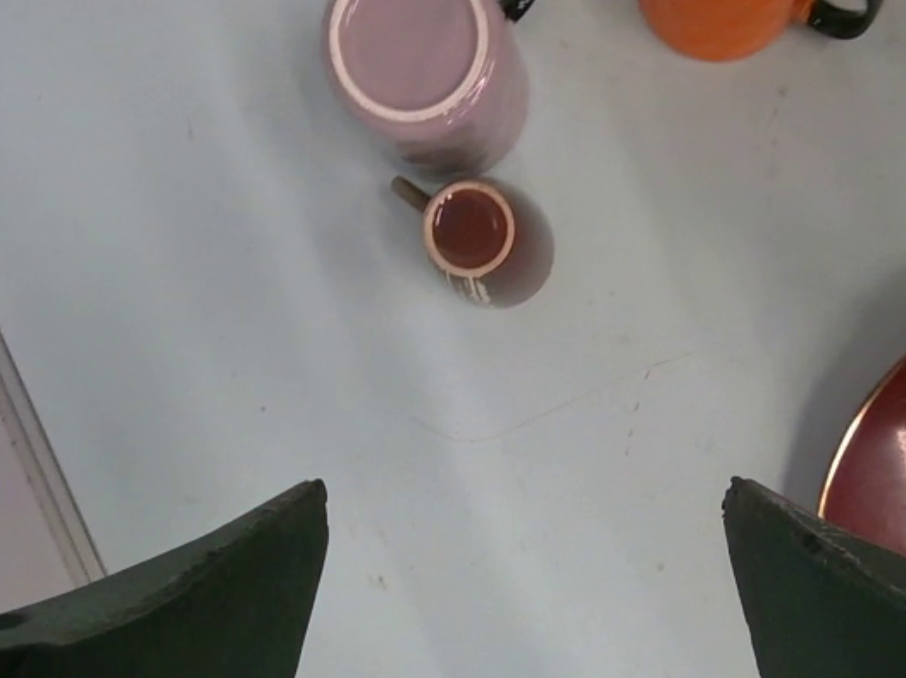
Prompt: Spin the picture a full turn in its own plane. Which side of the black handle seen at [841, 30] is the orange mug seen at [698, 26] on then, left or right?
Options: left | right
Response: left

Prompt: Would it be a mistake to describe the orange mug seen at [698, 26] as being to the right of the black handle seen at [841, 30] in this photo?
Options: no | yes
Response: yes

